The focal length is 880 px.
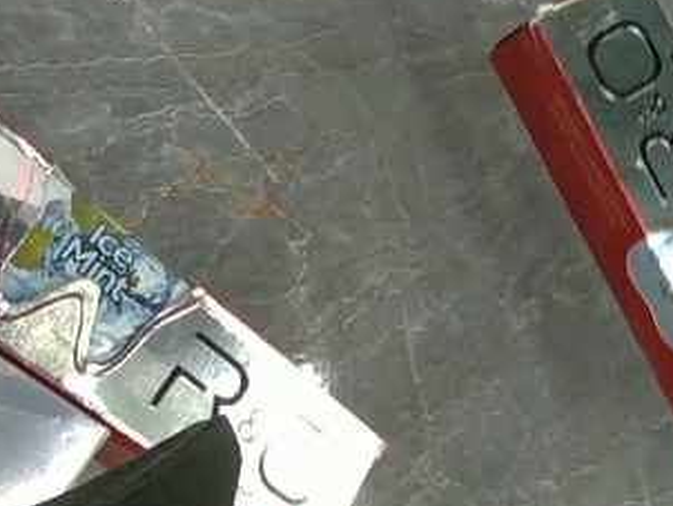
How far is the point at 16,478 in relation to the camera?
21.7cm

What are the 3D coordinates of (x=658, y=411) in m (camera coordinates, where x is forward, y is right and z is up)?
(0.455, 0.176, -0.086)

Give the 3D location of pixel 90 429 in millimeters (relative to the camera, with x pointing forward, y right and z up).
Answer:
(229, -61, -45)

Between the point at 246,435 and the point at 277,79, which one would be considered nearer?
the point at 246,435

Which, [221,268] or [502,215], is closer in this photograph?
[221,268]

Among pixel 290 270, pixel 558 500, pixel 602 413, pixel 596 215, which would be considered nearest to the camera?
pixel 596 215

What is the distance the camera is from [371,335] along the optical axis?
1.132 feet

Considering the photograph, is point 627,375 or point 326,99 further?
point 627,375

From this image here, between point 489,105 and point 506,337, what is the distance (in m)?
0.109

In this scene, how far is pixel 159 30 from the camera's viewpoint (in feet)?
1.029

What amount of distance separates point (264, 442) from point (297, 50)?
0.515ft

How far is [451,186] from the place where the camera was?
38.5 cm

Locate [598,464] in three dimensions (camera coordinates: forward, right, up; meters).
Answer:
(0.416, 0.130, -0.105)

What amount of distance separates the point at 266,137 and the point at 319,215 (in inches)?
1.36

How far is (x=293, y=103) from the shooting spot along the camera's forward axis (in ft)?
1.122

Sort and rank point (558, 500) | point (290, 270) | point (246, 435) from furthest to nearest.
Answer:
point (558, 500) > point (290, 270) > point (246, 435)

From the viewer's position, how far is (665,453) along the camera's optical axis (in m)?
0.453

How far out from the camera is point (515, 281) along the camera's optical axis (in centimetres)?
40.1

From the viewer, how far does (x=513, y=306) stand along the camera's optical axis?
397 millimetres

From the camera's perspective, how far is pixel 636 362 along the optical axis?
0.450m

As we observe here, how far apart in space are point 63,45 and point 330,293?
12.1 cm

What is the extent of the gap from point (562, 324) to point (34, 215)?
0.261m

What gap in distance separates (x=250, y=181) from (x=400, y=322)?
0.271 feet
